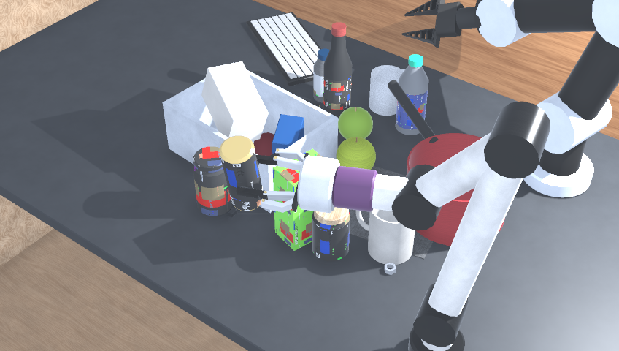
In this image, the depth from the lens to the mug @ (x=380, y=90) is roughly 1.85 m.
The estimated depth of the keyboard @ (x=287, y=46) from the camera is 2.08 m.
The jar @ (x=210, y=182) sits 1.57 m from the camera.
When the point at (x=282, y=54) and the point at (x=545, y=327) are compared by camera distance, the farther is the point at (x=282, y=54).
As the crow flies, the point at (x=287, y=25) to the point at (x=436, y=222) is 0.82 m.
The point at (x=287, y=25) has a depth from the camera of 2.15 m.
